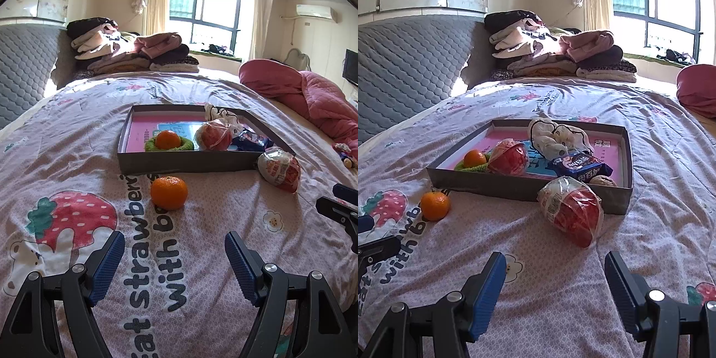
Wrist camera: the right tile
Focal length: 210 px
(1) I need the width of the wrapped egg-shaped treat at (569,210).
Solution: 6.8 centimetres, roughly.
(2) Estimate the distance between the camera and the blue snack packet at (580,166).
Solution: I'd say 26.1 centimetres.
